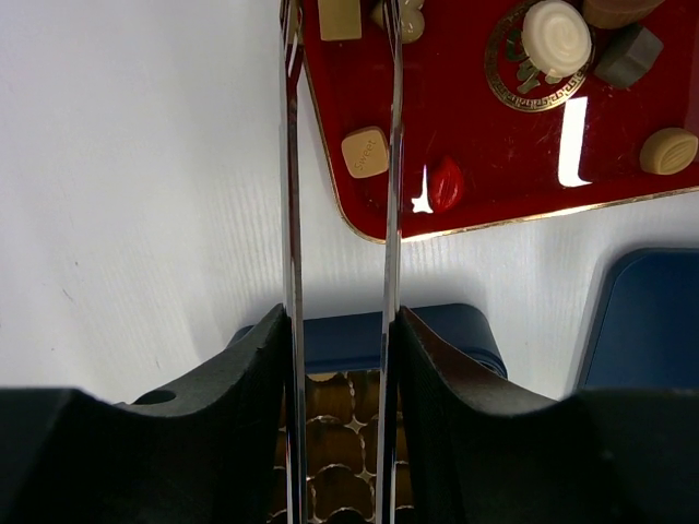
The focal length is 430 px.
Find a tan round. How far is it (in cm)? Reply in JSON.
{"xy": [668, 151], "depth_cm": 22.0}
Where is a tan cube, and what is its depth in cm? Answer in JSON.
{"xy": [364, 153], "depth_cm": 23.8}
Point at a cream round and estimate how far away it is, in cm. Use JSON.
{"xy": [556, 35], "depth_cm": 20.5}
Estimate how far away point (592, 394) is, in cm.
3.5
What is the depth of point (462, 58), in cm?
22.6
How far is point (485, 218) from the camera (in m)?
0.242
